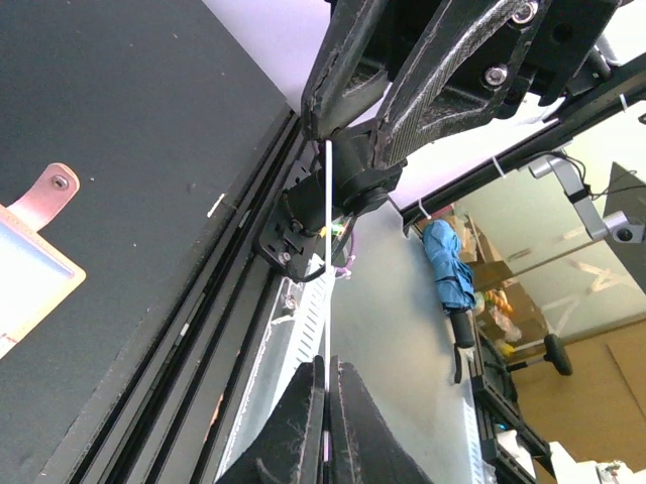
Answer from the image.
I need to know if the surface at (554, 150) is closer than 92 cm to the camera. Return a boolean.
true
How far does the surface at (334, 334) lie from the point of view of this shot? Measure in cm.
That's 45.9 cm.
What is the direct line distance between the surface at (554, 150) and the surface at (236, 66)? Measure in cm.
About 56.3 cm, straight-line.
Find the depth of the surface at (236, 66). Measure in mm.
Estimated at 575 mm.
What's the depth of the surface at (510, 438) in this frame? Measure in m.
The surface at (510, 438) sits about 0.711 m away.
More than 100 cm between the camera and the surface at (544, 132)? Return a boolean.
false
